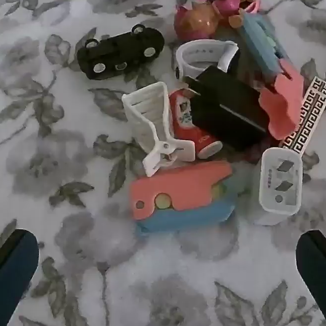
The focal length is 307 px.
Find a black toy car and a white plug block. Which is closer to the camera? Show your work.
Black toy car: at (119, 50), depth ≈ 24.7 cm
White plug block: at (279, 188), depth ≈ 17.4 cm
Comparison: 17.4 < 24.7
Closer: white plug block
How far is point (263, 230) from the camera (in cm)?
20.4
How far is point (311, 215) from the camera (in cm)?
20.4
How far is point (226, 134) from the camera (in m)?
0.208
